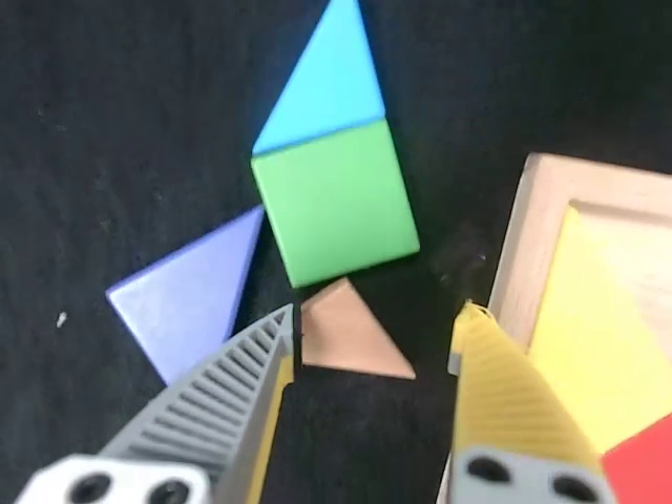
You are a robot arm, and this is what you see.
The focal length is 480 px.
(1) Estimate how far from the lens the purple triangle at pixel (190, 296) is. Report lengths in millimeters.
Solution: 121 millimeters.
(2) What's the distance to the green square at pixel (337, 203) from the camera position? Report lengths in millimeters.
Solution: 116 millimeters.
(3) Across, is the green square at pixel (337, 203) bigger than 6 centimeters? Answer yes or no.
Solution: No.
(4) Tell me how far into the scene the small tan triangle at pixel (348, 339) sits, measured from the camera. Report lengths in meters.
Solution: 0.12 meters.
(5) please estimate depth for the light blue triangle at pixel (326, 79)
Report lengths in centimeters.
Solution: 11 centimeters.
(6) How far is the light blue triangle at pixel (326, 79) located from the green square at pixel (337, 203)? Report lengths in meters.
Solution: 0.03 meters.
